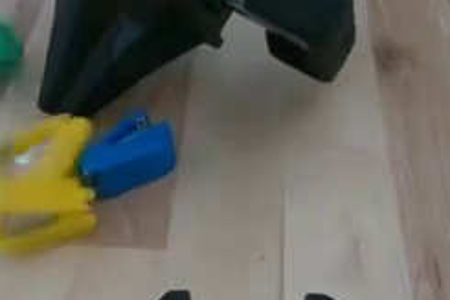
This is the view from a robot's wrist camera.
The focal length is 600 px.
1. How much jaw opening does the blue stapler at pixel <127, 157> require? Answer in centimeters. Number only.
2.7
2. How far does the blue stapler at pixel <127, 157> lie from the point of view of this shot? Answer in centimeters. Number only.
23.3
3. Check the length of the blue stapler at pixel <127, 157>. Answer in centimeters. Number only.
4.1
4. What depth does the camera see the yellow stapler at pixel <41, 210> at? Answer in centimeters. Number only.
22.3
